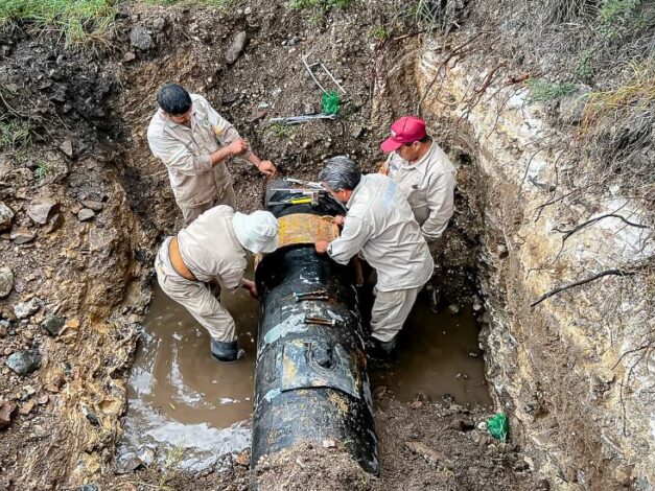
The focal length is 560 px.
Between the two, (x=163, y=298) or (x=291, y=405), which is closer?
(x=291, y=405)

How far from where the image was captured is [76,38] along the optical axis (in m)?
5.08

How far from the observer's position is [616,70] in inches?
149

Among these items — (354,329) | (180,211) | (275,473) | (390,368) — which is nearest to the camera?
(275,473)

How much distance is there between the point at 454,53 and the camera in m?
4.84

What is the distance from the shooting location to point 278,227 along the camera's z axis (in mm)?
3791

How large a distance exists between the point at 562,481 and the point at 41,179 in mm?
4521

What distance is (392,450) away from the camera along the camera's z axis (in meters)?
3.59

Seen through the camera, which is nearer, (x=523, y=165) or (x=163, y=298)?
(x=523, y=165)

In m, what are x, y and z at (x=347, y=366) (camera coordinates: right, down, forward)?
(0.12, 0.74, 3.44)

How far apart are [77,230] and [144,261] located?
0.64 metres

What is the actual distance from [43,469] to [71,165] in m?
2.61

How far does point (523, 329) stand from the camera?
3.93m

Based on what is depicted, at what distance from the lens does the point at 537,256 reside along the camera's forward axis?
374 centimetres

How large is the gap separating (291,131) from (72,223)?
7.07 feet

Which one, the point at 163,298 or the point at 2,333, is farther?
the point at 163,298

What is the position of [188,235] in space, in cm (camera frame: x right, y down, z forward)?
(-95, -7, 380)

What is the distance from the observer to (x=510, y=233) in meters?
4.09

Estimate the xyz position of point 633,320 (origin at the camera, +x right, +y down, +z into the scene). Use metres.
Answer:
(1.59, 0.39, 3.01)

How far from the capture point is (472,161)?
15.1 feet

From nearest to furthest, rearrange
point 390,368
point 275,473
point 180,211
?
point 275,473
point 390,368
point 180,211

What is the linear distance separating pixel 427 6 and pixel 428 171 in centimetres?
197

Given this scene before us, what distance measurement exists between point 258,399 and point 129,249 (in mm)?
2250
